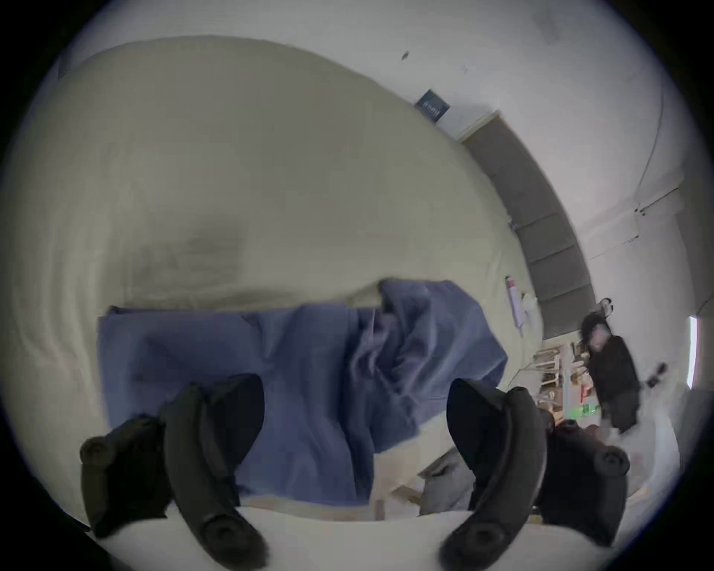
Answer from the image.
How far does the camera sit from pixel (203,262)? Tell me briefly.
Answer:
Roughly 13 centimetres from the viewpoint.
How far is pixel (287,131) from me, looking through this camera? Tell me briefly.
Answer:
21 centimetres from the camera.
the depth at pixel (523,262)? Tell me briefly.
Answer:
The camera is 70 centimetres from pixel (523,262).
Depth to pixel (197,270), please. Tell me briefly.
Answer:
It's 12 centimetres away.
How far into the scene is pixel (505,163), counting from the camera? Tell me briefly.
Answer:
Depth: 74 centimetres.
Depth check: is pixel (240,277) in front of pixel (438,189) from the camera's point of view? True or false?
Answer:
True.
